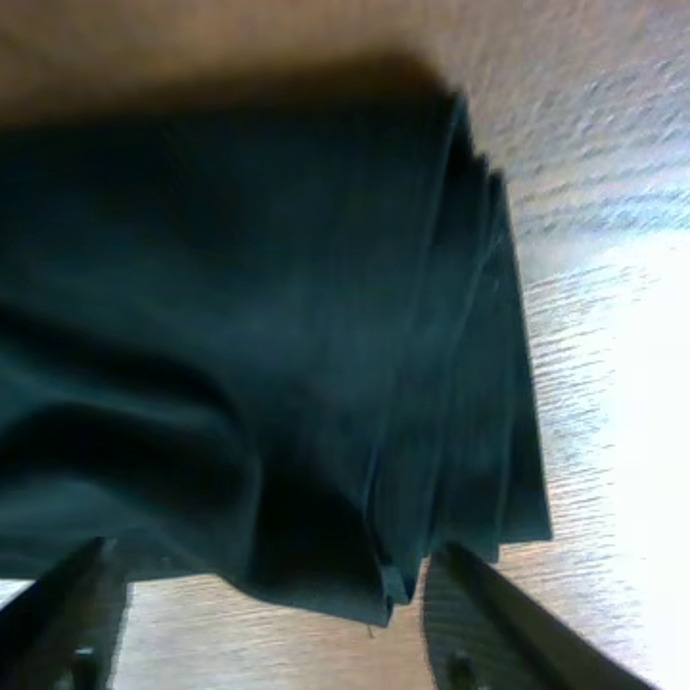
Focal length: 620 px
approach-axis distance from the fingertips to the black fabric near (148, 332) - 7.1 centimetres
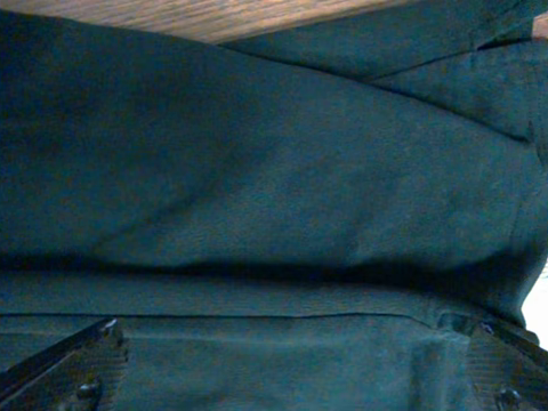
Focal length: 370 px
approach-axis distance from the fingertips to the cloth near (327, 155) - 12.5 centimetres
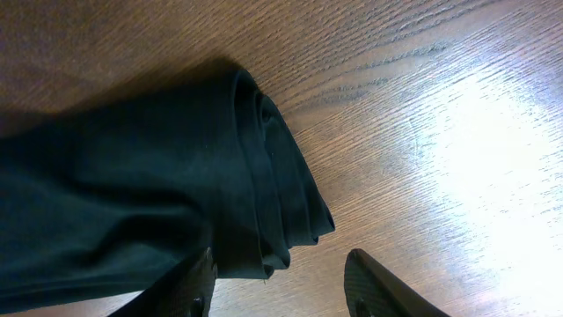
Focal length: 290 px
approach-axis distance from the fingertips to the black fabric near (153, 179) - 8.5 centimetres
